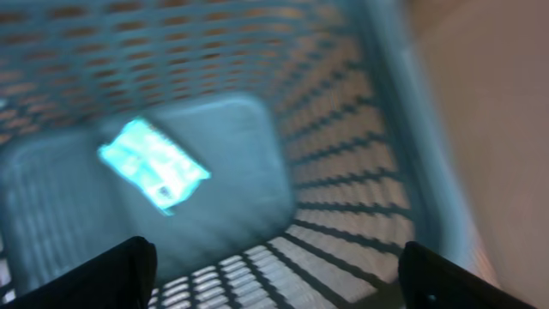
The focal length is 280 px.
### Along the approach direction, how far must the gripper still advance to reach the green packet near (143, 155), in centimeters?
~24.3 cm

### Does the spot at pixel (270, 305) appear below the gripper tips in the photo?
yes

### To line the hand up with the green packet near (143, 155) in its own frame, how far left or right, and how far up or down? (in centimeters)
16.6 cm left / 8.3 cm down

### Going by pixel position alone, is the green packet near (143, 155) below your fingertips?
no

